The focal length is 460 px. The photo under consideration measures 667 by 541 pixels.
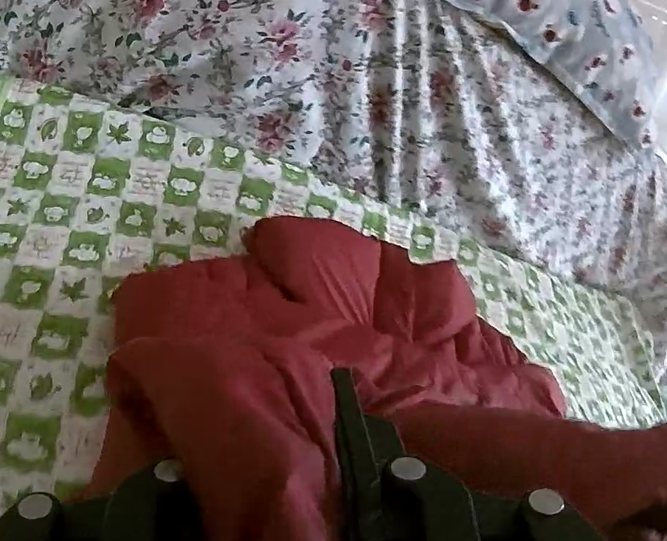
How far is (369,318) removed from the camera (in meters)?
0.439

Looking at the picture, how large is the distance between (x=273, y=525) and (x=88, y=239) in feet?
1.245

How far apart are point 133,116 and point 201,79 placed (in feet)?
0.274

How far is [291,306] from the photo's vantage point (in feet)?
1.183

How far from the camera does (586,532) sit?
0.062 meters

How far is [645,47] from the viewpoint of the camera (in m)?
0.536

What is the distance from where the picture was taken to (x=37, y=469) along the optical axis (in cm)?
22.5

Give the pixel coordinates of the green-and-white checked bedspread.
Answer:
(15,255)

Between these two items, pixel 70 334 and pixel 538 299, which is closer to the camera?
pixel 70 334

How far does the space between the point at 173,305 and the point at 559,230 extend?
0.667 metres

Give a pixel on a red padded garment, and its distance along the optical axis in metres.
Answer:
(310, 314), 0.353 metres

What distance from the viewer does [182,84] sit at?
1.381 feet

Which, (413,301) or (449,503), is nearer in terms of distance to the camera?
(449,503)

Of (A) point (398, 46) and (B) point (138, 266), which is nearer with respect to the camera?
(B) point (138, 266)

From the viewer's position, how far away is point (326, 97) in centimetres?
47.6

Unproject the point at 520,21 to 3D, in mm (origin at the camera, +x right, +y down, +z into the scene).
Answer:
(245, -311, 480)

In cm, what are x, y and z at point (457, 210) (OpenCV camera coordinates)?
(17.9, -8.6, 63.6)

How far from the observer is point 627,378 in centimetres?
70.7

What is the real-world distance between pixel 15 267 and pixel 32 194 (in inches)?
3.75
